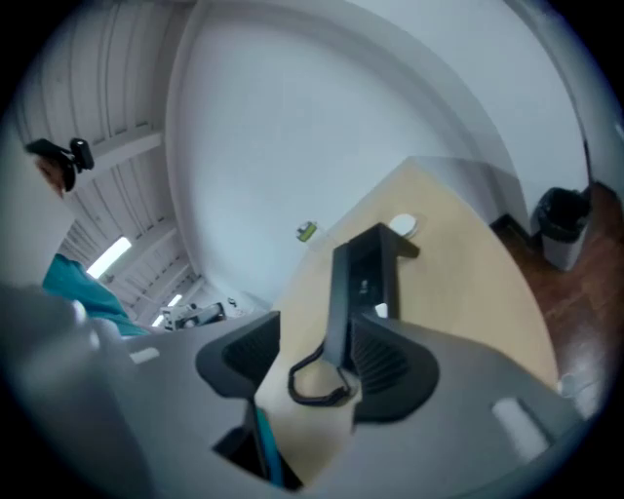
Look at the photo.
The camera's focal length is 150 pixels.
Is the point at (255,290) further away from the camera than the point at (357,117)? True or false?
true
Tell me whether the point at (248,151) is closer to the camera than the point at (249,115). True or false?
false
What's the camera's distance to the point at (261,171)? Tell me briefly.
Approximately 875 mm.
Does the point at (385,182) lie farther from the camera than the point at (395,194)? True or false?
true
